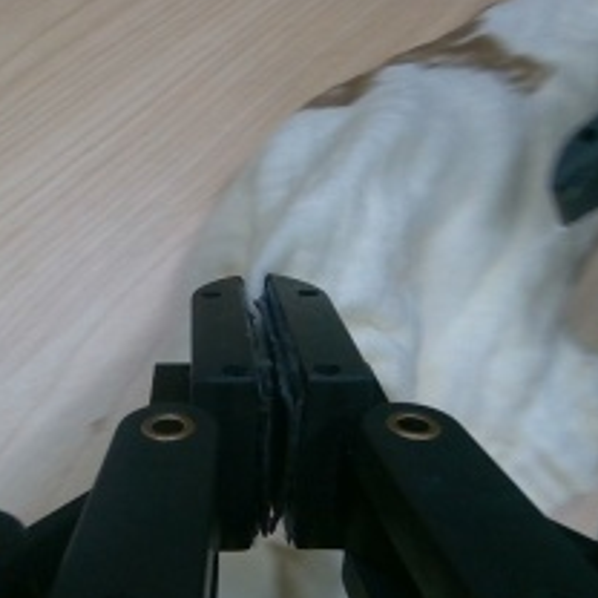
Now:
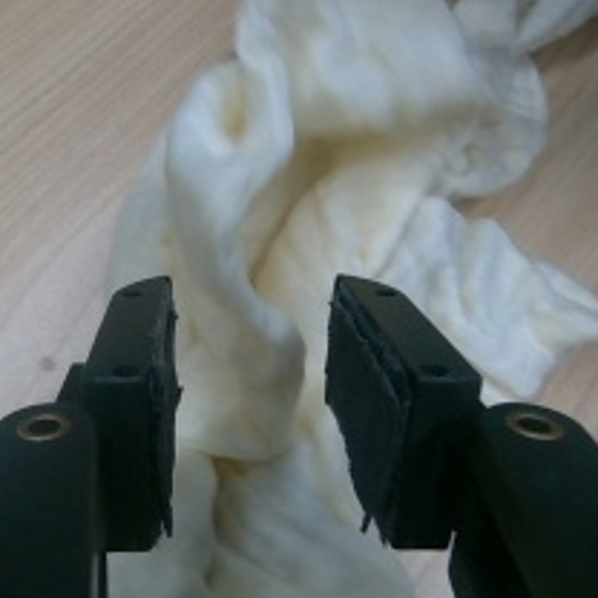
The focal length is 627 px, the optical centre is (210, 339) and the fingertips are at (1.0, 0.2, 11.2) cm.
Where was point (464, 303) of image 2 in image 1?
[523, 393]
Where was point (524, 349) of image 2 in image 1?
[580, 445]
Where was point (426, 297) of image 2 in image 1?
[479, 386]
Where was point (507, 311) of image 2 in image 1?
[561, 407]
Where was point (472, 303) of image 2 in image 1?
[531, 397]
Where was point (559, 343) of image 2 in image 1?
out of view
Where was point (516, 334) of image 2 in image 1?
[571, 430]
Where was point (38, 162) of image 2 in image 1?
[96, 211]
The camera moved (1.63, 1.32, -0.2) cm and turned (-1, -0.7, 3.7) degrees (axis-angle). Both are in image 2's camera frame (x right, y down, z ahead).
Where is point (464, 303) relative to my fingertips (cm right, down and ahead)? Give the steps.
Same point in image 1: (523, 393)
Lens distortion: small
Corrected for the turn = (523, 393) rotated by (1, 0.7, -3.7) degrees = (535, 362)
Disparity in x = 535 - 464 = 71 px
Pixels from centre = 535 - 210 = 325 px
Depth = (focal length * move right - pixels from centre * move ahead) / disparity = (627 * 1.63 - 325 * (-0.2)) / 71 = (1022.01 - (-65)) / 71 = 1087.01 / 71 = 15.3 cm
Right of the camera = (x - centre x) * depth / focal length = (464 - 210) * 15.3 / 627 = 6.2 cm
Down from the camera = (y - centre y) * depth / focal length = (303 - 339) * 15.3 / 627 = -0.9 cm
Offset = (right, down, depth) - fingertips = (6.2, -0.9, 15.3) - (1.0, 0.2, 11.2) = (5.2, -1.1, 4.1) cm
Between the fingers? no
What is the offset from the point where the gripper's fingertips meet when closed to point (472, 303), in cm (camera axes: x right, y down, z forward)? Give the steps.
Same point in image 1: (531, 397)
Lens distortion: small
Corrected for the turn = (531, 397) rotated by (1, 0.7, -3.7) degrees = (543, 365)
Disparity in x = 543 - 472 = 71 px
Pixels from centre = 543 - 210 = 333 px
Depth = (focal length * move right - pixels from centre * move ahead) / disparity = (627 * 1.63 - 333 * (-0.2)) / 71 = (1022.01 - (-66.6)) / 71 = 1088.61 / 71 = 15.3 cm
Right of the camera = (x - centre x) * depth / focal length = (472 - 210) * 15.3 / 627 = 6.4 cm
Down from the camera = (y - centre y) * depth / focal length = (303 - 339) * 15.3 / 627 = -0.9 cm
Offset = (right, down, depth) - fingertips = (6.4, -0.9, 15.3) - (1.0, 0.2, 11.2) = (5.4, -1.1, 4.1) cm
Between the fingers? no
